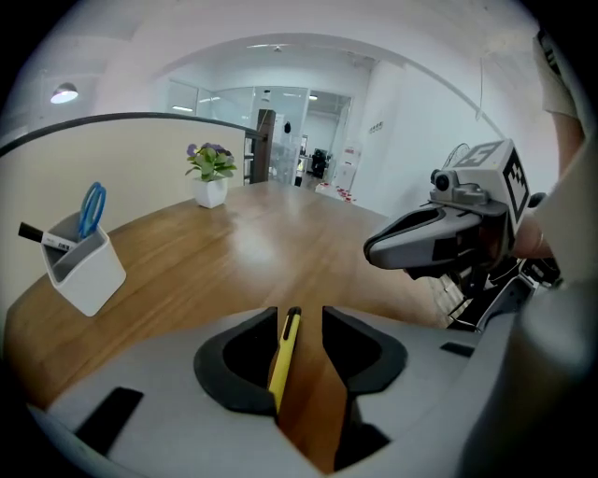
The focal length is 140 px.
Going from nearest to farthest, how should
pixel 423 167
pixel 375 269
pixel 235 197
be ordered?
pixel 375 269 → pixel 235 197 → pixel 423 167

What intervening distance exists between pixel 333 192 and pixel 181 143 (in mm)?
1801

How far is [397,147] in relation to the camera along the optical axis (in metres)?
1.026

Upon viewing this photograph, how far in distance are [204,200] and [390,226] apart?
364mm

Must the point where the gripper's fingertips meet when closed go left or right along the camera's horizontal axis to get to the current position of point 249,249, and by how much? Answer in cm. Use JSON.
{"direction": "left", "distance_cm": 8.6}

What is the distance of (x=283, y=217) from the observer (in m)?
0.321

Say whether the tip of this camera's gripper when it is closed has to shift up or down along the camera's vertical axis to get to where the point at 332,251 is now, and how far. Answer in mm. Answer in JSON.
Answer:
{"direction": "up", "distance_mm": 27}

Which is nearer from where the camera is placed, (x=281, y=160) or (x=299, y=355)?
(x=299, y=355)

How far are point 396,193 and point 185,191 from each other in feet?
5.524

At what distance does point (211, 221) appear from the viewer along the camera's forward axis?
0.849ft

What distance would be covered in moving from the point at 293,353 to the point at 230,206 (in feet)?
1.088

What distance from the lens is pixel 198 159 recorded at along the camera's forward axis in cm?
22.5

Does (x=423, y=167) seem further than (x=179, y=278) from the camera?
Yes

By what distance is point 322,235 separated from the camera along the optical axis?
28.3cm

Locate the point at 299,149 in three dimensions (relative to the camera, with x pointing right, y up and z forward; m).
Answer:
(0.007, 2.034, 2.975)

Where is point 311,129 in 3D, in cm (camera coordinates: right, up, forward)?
(35.6, 307.7, 343.4)

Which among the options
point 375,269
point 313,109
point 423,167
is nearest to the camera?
point 375,269

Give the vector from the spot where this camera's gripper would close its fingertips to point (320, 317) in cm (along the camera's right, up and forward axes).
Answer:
(1.6, -3.5, 2.9)

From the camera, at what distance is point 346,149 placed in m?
2.059

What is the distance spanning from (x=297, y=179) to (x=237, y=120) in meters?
2.112

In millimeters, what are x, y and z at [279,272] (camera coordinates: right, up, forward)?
(-26, -48, 185)

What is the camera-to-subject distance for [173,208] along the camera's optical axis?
0.913 ft

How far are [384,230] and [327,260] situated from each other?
0.377 ft

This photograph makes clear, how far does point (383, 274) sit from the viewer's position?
0.695 feet

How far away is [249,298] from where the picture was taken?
0.145m

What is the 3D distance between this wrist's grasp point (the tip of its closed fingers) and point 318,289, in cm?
6.4

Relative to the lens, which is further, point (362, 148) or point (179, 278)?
point (362, 148)
